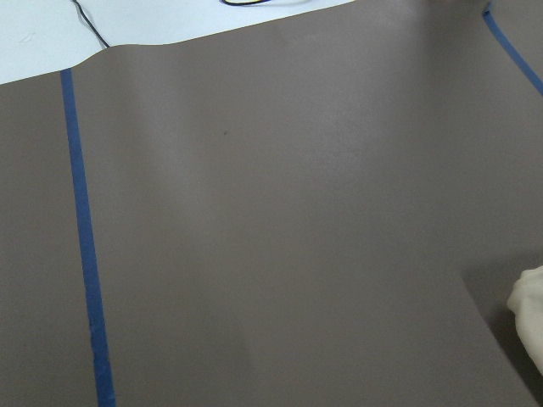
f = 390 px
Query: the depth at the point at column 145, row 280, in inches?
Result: roughly 10.7 inches
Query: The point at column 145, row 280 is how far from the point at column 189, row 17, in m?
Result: roughly 0.416 metres
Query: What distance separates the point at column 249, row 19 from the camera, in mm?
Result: roughly 543 millimetres
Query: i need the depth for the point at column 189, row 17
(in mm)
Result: roughly 546 millimetres
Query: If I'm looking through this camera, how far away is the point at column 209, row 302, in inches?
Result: roughly 10.4 inches
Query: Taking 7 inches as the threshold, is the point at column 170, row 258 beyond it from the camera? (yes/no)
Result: yes
